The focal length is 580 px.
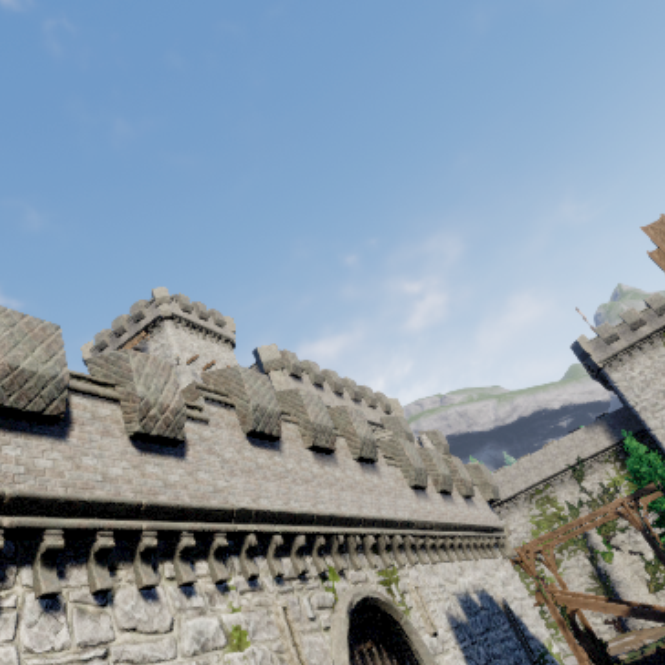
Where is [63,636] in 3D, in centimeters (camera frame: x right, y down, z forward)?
(-391, 432, 839)

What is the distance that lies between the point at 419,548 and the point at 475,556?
595 cm

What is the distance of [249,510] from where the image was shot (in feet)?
42.7

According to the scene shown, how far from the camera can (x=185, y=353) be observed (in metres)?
51.6

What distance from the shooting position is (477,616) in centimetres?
2265

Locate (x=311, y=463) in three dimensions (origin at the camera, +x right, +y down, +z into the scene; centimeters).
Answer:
(-72, 361, 1695)

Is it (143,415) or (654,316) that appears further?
(654,316)

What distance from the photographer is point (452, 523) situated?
24.4 meters

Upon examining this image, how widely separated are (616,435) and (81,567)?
196ft

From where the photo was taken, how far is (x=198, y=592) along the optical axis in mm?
11185

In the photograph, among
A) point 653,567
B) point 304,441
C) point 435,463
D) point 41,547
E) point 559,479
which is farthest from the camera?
point 559,479

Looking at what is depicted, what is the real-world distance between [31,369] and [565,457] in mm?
60328

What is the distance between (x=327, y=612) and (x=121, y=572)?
6241 mm

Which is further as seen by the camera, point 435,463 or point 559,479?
point 559,479

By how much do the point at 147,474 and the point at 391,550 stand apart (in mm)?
10834

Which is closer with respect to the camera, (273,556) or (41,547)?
(41,547)

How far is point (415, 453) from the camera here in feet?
78.7

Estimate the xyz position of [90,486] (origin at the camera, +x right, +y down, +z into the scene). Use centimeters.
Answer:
(-408, 254, 958)

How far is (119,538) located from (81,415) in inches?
86.9

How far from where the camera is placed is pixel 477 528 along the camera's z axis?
27.3 m

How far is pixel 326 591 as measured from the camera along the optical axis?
588 inches

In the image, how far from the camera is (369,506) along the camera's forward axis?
61.3 feet

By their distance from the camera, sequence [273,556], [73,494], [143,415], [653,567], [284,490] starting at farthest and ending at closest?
1. [653,567]
2. [284,490]
3. [273,556]
4. [143,415]
5. [73,494]
